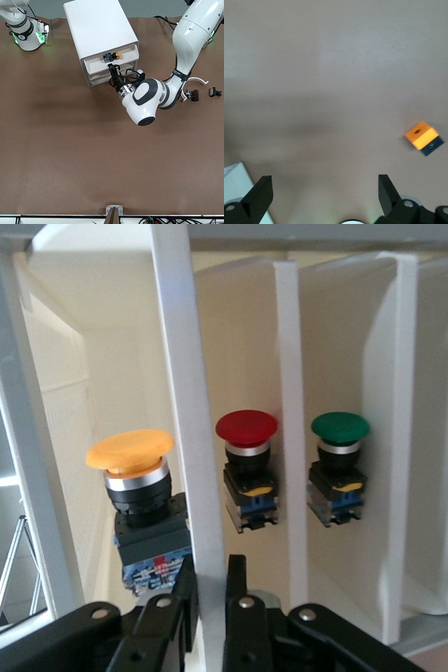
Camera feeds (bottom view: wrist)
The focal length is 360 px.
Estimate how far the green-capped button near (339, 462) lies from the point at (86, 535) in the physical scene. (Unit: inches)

It comes to 7.3 inches.

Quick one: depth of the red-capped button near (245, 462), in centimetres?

About 22.6 centimetres.

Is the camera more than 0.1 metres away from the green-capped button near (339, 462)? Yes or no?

yes

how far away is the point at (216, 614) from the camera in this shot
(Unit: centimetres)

The point at (216, 614) sits about 14.4 centimetres away.

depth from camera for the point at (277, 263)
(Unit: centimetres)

The depth is 17.8 centimetres.

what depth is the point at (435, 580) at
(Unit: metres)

Close to 0.277 metres.

